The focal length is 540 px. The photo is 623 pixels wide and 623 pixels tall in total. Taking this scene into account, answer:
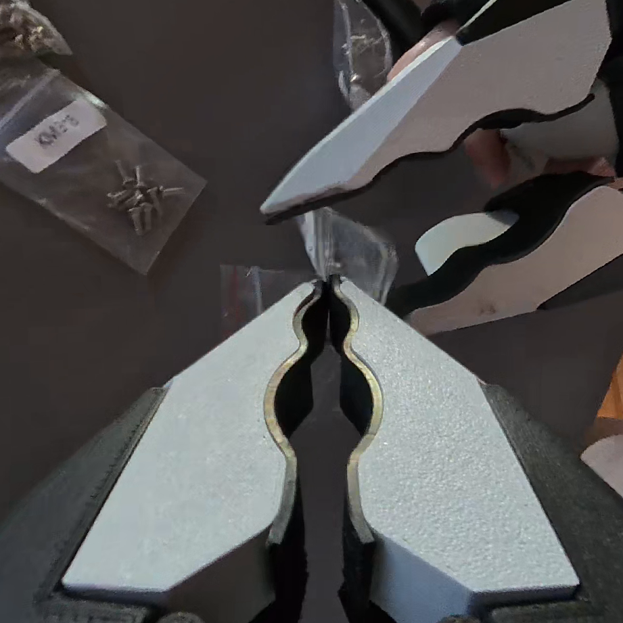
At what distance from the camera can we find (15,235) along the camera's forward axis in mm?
150

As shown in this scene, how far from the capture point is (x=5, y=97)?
15.7 centimetres

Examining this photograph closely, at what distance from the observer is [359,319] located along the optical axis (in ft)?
0.376

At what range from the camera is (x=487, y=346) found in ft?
0.783

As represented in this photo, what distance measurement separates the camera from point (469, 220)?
0.643ft

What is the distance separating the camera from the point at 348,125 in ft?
0.467

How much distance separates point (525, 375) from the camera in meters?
0.248

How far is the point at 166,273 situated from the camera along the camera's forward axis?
0.555 feet

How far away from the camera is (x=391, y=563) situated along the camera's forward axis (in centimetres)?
6.7
